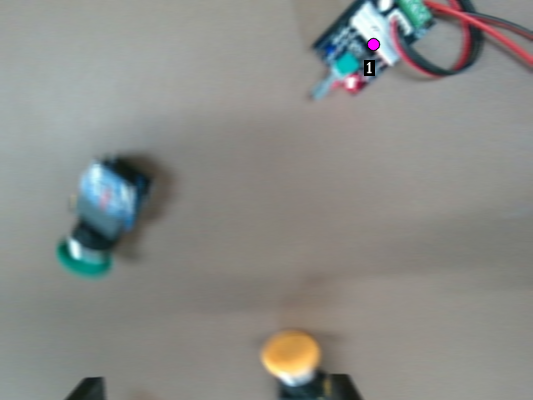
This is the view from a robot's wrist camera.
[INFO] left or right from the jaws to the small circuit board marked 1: Right.
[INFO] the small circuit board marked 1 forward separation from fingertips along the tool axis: 0.039 m.
